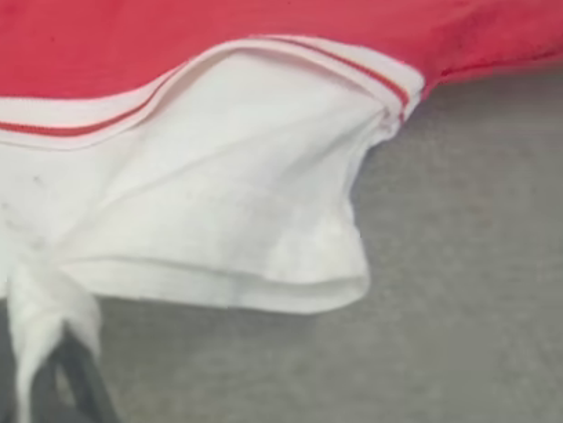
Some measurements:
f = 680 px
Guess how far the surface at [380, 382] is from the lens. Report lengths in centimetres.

17.2

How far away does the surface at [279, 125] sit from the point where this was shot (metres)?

0.177

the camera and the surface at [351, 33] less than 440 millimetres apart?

Yes.

